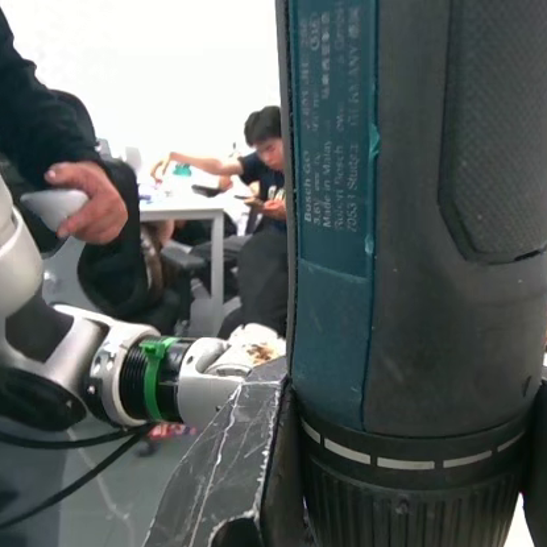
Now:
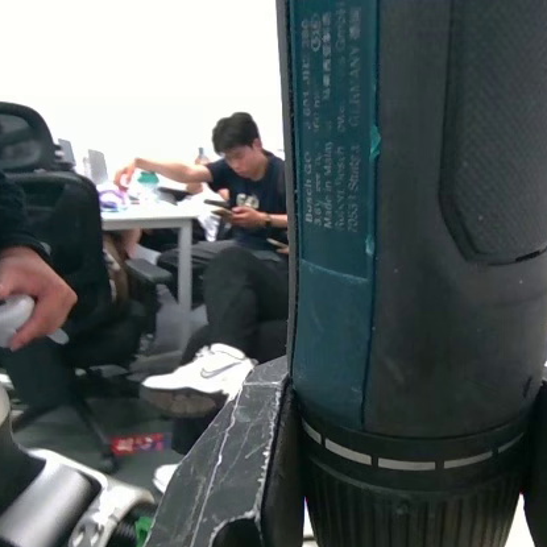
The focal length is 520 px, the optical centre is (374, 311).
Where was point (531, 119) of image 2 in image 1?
on the gripper
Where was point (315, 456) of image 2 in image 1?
on the gripper
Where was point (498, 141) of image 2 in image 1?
on the gripper
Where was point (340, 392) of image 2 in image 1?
on the gripper
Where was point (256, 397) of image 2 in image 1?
on the gripper
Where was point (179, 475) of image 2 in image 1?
on the gripper
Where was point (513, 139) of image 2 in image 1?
on the gripper
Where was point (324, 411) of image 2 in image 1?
on the gripper
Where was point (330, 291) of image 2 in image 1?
on the gripper
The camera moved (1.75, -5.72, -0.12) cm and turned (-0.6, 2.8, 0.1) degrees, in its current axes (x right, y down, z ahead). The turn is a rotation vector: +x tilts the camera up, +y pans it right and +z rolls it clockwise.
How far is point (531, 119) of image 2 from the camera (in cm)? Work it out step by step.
Same point in image 1: it moves with the camera, so can't triangulate
Estimated depth ≈ 6.1 cm
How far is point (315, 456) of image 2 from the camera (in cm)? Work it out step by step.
Same point in image 1: it moves with the camera, so can't triangulate
Estimated depth ≈ 7.8 cm
